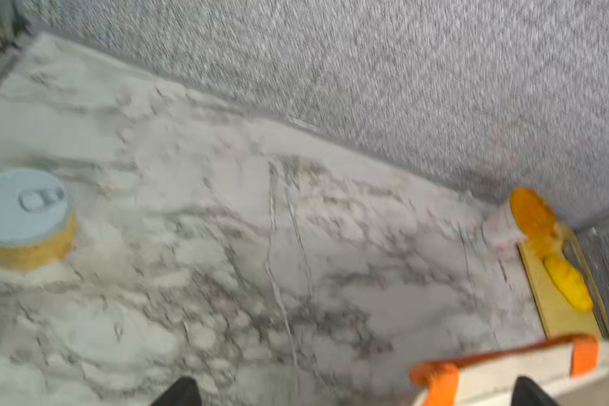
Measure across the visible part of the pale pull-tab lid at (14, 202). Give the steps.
Real size ~ 7.0 cm
Edge pixels: (7, 172), (25, 244)
Size in the image = sqrt((25 - 7)**2 + (244 - 172)**2) = 74 px
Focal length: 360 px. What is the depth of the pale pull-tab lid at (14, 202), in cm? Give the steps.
Distance from the camera = focal length * real size / size in the image = 360 * 7.0 / 74 = 34.1 cm
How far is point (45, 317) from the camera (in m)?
0.344
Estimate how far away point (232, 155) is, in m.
0.533
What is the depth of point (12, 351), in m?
0.322
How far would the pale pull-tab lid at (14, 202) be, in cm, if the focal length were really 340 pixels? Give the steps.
Distance from the camera = focal length * real size / size in the image = 340 * 7.0 / 74 = 32.2 cm
